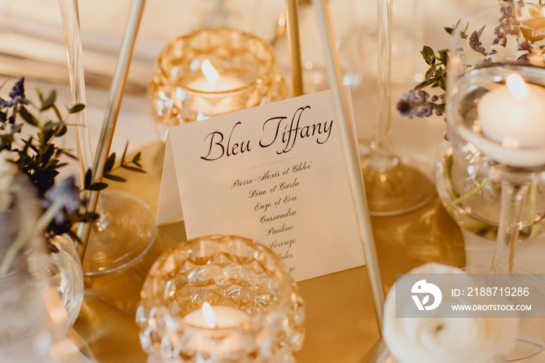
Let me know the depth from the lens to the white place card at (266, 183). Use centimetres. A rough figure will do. About 61 centimetres.
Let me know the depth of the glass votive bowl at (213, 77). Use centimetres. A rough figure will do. About 69 centimetres.
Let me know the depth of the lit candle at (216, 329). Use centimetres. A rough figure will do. About 49 centimetres.
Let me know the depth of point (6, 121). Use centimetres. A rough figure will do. About 56 centimetres.
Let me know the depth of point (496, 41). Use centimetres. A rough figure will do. About 58 centimetres.
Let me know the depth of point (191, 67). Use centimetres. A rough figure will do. About 74 centimetres.
